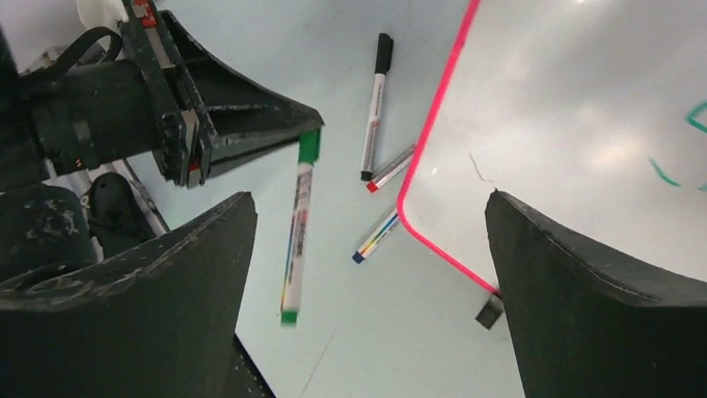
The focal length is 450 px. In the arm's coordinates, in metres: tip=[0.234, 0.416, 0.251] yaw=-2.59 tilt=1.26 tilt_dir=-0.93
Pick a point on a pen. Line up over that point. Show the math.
Pen: at (392, 169)
Spot straight below the gripper: (450, 270)
Error right in the image ≈ -0.043 m
Error up in the image ≈ 0.084 m
Image right, in the arm's axes = (cos(yaw), sin(yaw)) = (cos(-2.59), sin(-2.59)) = (-0.852, -0.524)
Image up, in the arm's axes = (-sin(yaw), cos(yaw)) = (0.524, -0.852)
Move = error right × image right + error up × image up = -0.043 × (-0.852, -0.524) + 0.084 × (0.524, -0.852) = (0.081, -0.049) m
Goal = tip + move = (0.234, 0.416) + (0.081, -0.049) = (0.315, 0.367) m
Length of the move = √(0.081² + (-0.049)²) = 0.095 m
Lined up already (within 0.02 m)? 0.095 ≥ 0.02, so no
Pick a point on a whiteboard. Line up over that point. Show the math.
Whiteboard: at (621, 107)
Spot straight below the gripper: (450, 270)
Error right in the image ≈ 0.105 m
Error up in the image ≈ 0.062 m
Image right, in the arm's axes = (cos(yaw), sin(yaw)) = (cos(-2.59), sin(-2.59)) = (-0.852, -0.524)
Image up, in the arm's axes = (-sin(yaw), cos(yaw)) = (0.524, -0.852)
Move = error right × image right + error up × image up = 0.105 × (-0.852, -0.524) + 0.062 × (0.524, -0.852) = (-0.057, -0.108) m
Goal = tip + move = (0.234, 0.416) + (-0.057, -0.108) = (0.177, 0.308) m
Length of the move = √((-0.057)² + (-0.108)²) = 0.122 m
Lined up already (within 0.02 m)? 0.122 ≥ 0.02, so no
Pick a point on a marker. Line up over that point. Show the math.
Marker: at (386, 44)
Spot straight below the gripper: (450, 270)
Error right in the image ≈ -0.045 m
Error up in the image ≈ 0.204 m
Image right, in the arm's axes = (cos(yaw), sin(yaw)) = (cos(-2.59), sin(-2.59)) = (-0.852, -0.524)
Image up, in the arm's axes = (-sin(yaw), cos(yaw)) = (0.524, -0.852)
Move = error right × image right + error up × image up = -0.045 × (-0.852, -0.524) + 0.204 × (0.524, -0.852) = (0.145, -0.150) m
Goal = tip + move = (0.234, 0.416) + (0.145, -0.150) = (0.379, 0.266) m
Length of the move = √(0.145² + (-0.150)²) = 0.209 m
Lined up already (within 0.02 m)? 0.209 ≥ 0.02, so no
